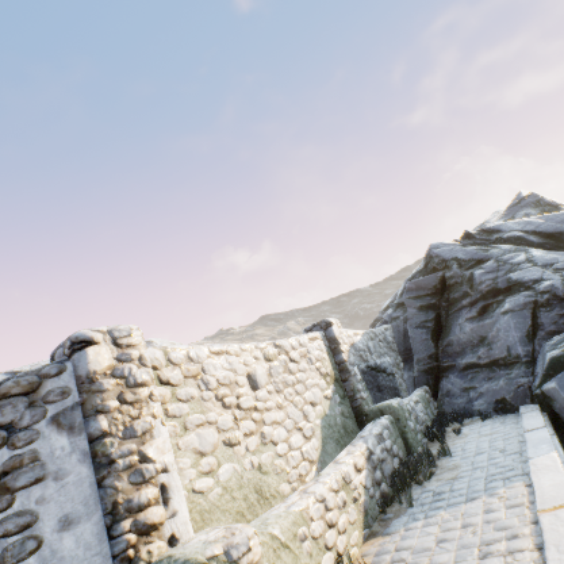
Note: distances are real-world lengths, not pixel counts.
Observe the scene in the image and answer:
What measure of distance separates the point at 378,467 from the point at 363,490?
32.8 inches

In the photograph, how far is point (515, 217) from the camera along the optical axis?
17185mm

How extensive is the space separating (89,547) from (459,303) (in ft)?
33.4

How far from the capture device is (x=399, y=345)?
46.8 feet

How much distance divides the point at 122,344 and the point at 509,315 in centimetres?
844

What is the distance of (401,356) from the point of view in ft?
46.8

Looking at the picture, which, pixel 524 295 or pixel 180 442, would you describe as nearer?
pixel 180 442

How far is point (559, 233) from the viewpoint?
35.7ft

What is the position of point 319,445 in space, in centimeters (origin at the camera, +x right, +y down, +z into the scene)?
(65, 273, 731)

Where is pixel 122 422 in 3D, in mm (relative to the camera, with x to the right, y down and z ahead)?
(-1442, 1280, 4089)

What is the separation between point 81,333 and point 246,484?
2.73m

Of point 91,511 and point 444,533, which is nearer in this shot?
point 91,511

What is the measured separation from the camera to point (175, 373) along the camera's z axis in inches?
201

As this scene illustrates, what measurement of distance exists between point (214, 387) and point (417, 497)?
3452 mm

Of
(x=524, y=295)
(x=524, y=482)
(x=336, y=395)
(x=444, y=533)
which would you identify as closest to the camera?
(x=444, y=533)

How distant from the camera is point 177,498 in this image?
4.16 metres

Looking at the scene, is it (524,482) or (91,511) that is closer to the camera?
(91,511)

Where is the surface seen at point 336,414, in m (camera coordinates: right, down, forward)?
(1.05, 2.53, 8.33)

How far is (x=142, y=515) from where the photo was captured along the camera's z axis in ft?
12.8

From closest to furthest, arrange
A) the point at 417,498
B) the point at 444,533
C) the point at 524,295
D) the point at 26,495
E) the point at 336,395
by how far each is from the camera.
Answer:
the point at 26,495 < the point at 444,533 < the point at 417,498 < the point at 336,395 < the point at 524,295

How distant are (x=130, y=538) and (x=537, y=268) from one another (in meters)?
9.71

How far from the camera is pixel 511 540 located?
4.16 m

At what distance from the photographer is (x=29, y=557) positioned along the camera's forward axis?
3.71m
